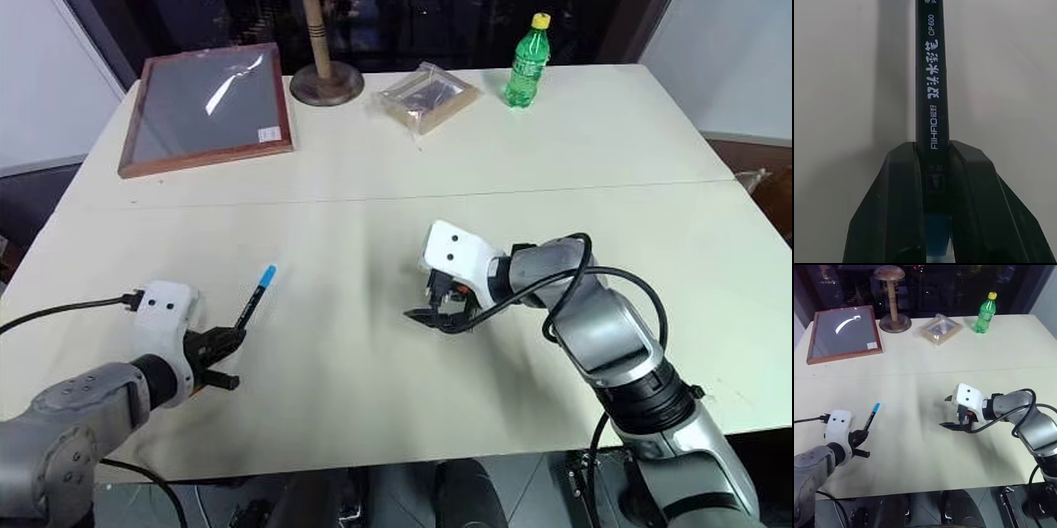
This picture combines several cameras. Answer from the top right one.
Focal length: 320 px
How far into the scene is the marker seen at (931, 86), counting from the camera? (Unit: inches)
About 3.7 in.

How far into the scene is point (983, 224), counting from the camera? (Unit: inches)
About 2.5 in.

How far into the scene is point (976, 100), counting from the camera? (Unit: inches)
About 5.0 in.

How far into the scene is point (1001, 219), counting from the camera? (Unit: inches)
About 2.6 in.

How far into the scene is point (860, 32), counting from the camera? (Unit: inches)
About 5.0 in.

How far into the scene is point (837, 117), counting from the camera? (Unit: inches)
About 4.6 in.

